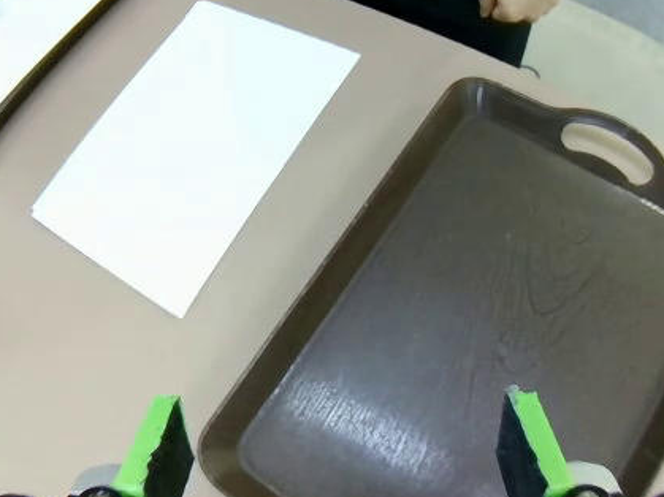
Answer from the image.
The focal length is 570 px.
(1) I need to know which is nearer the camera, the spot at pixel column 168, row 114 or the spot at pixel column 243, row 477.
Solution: The spot at pixel column 243, row 477.
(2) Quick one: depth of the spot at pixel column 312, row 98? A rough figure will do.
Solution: 52 cm.
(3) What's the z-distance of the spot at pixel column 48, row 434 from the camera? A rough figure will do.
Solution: 44 cm.
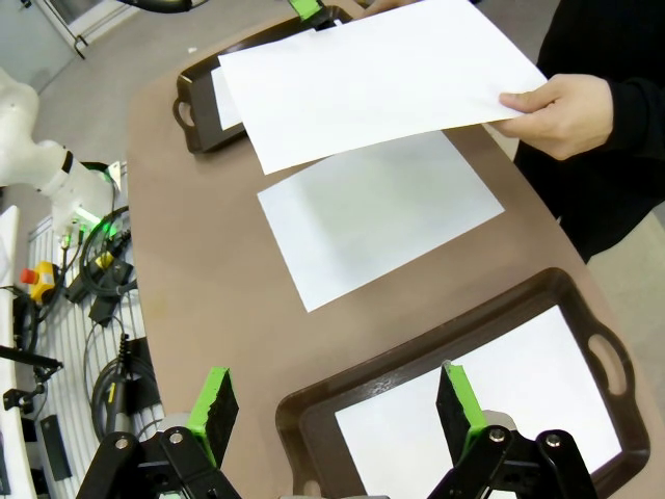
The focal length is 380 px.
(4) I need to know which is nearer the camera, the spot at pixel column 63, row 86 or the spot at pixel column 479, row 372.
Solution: The spot at pixel column 479, row 372.
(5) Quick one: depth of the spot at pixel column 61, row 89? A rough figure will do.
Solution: 274 cm.
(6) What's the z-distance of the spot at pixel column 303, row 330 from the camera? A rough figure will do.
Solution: 46 cm.
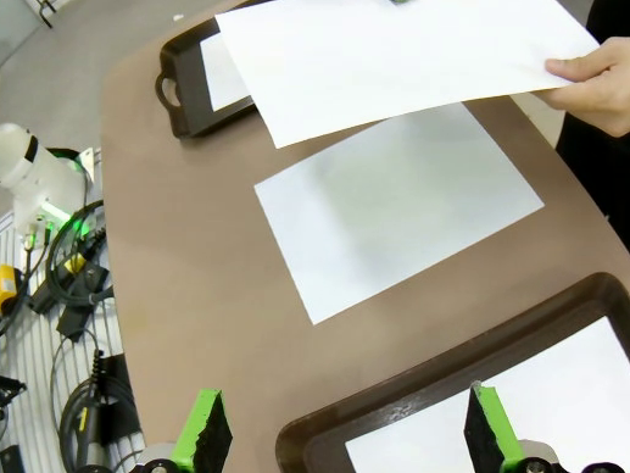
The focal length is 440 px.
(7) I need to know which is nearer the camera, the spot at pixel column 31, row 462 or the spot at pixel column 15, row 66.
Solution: The spot at pixel column 31, row 462.
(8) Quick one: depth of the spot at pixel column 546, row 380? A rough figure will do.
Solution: 37 cm.
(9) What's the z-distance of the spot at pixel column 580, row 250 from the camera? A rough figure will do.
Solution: 42 cm.
